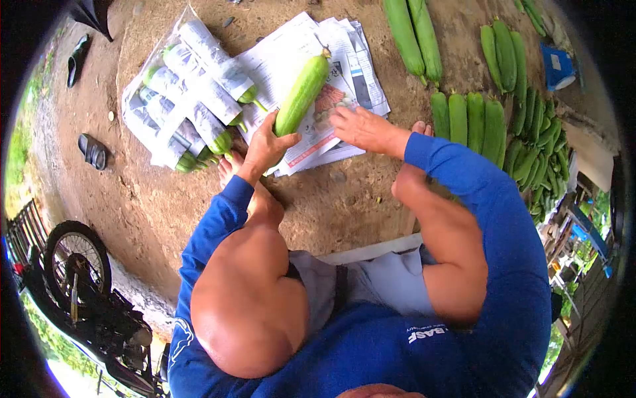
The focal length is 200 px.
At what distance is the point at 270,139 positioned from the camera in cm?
39.3

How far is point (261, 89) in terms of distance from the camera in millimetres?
406

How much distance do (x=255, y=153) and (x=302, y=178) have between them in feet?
0.663

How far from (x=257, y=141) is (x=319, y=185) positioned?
0.796 ft

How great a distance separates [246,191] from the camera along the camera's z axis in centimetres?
37.3

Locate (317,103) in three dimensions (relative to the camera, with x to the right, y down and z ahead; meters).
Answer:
(0.000, -0.235, 0.444)

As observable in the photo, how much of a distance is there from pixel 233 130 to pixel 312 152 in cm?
21.4

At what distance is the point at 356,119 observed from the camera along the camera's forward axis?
15.57 inches

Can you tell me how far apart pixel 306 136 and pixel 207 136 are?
24.0cm

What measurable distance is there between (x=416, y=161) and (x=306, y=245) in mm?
500

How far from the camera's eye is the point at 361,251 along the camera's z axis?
541 millimetres

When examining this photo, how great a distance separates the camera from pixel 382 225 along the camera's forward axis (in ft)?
2.297

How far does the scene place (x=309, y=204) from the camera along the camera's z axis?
0.615m

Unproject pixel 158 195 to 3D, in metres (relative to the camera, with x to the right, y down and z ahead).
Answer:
(-0.528, -0.024, 0.523)

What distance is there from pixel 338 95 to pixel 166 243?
2.609ft

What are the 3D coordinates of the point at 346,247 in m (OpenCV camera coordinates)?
(0.105, 0.164, 0.736)

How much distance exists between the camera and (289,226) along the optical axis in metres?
0.662

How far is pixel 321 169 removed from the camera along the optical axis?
55.4 cm
